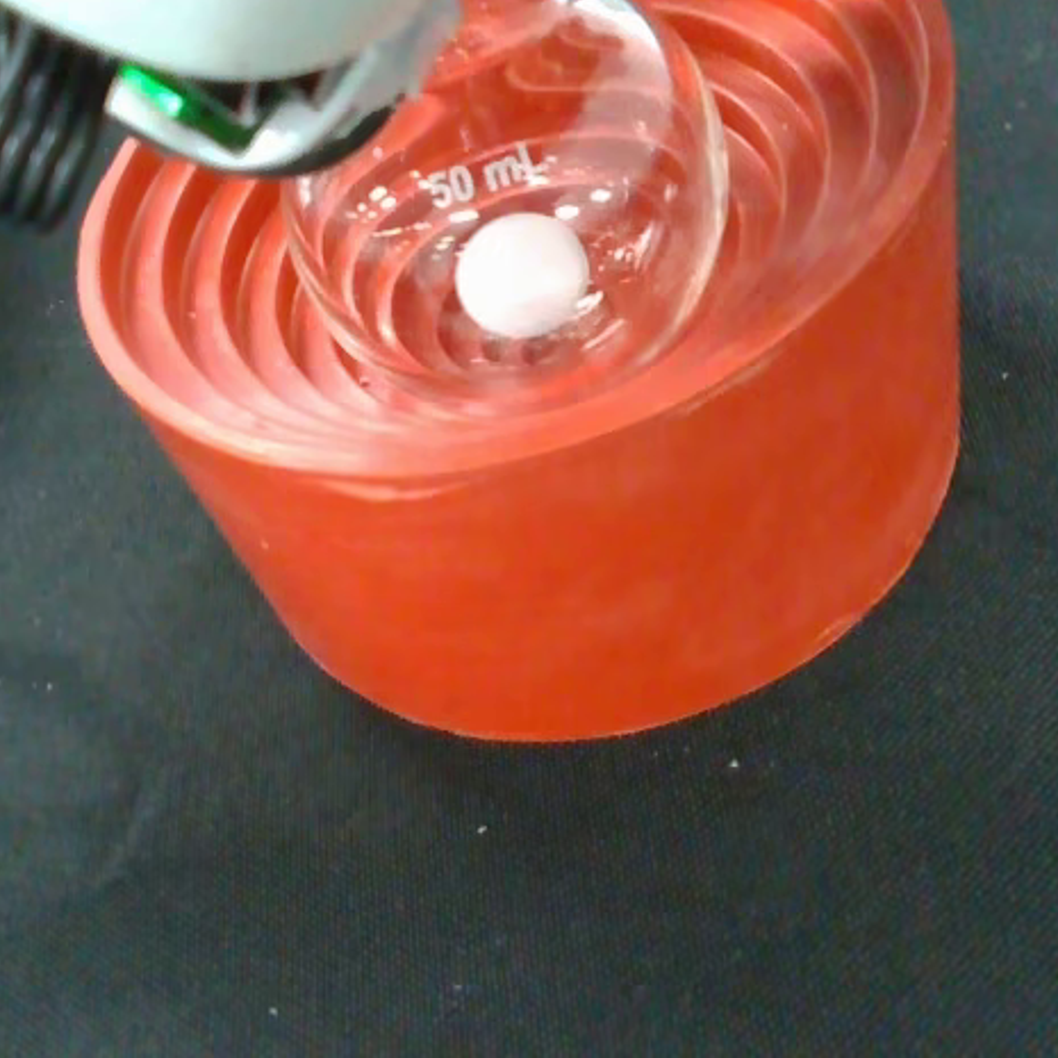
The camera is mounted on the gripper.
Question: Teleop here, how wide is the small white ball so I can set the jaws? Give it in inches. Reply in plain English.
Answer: I'd estimate 0.5 inches.

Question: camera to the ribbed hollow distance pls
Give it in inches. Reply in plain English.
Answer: Approximately 4.9 inches.

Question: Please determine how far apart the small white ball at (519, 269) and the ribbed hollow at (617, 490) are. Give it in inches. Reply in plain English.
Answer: Around 1.2 inches, point to point.

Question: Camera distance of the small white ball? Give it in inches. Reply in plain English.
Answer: Depth: 5.6 inches.

